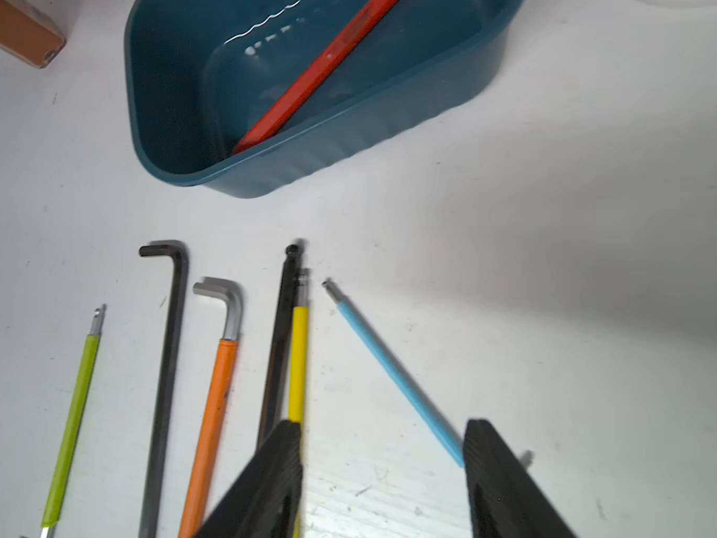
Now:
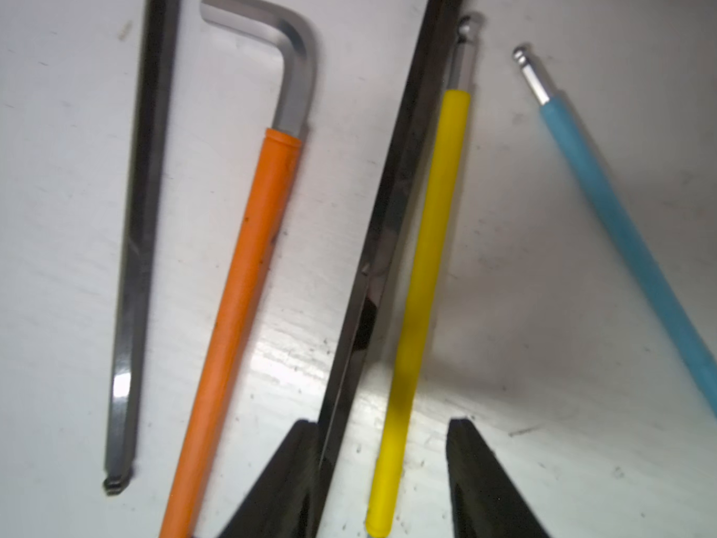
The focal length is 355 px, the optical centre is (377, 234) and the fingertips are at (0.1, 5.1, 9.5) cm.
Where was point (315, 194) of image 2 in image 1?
[245, 366]
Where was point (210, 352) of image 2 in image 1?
[194, 467]
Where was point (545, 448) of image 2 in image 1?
[376, 500]
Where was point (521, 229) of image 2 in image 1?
[342, 367]
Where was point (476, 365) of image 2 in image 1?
[332, 452]
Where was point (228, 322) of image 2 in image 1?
[204, 447]
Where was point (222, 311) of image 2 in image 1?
[200, 440]
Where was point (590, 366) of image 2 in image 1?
[388, 441]
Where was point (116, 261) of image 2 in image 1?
[151, 421]
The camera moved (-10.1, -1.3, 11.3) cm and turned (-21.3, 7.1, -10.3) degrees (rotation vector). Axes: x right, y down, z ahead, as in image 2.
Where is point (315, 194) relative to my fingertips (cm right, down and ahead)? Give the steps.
In image 1: (245, 366)
Lens distortion: small
With the camera's turn undone = (245, 366) rotated by (21.3, -7.1, 10.3) degrees = (191, 203)
Shift in x = 191 - 315 = -124 px
Pixels from centre = 191 - 377 = -186 px
Depth = (focal length * move right - pixels from centre * move ahead) / shift = (355 * (-10.1) - (-186) * 11.3) / (-124) = (-3585.5 - (-2101.8)) / (-124) = -1483.7 / (-124) = 12.0 cm
Right of the camera = (x - centre x) * depth / focal length = (315 - 377) * 12.0 / 355 = -2.1 cm
Down from the camera = (y - centre y) * depth / focal length = (194 - 234) * 12.0 / 355 = -1.4 cm
Offset = (right, down, depth) - fingertips = (-2.1, -1.4, 12.0) - (0.1, 5.1, 9.5) = (-2.2, -6.5, 2.5) cm
Between the fingers? no
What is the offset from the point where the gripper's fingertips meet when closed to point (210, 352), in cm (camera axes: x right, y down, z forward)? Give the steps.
In image 1: (194, 467)
Lens distortion: small
With the camera's turn undone = (194, 467) rotated by (21.3, -7.1, 10.3) degrees = (139, 284)
Shift in x = 139 - 210 = -71 px
Pixels from centre = 139 - 377 = -238 px
Depth = (focal length * move right - pixels from centre * move ahead) / shift = (355 * (-10.1) - (-238) * 11.3) / (-71) = (-3585.5 - (-2689.4)) / (-71) = -896.1 / (-71) = 12.6 cm
Right of the camera: about -6.0 cm
Down from the camera: about 3.9 cm
Offset = (right, down, depth) - fingertips = (-6.0, 3.9, 12.6) - (0.1, 5.1, 9.5) = (-6.1, -1.2, 3.1) cm
Between the fingers? no
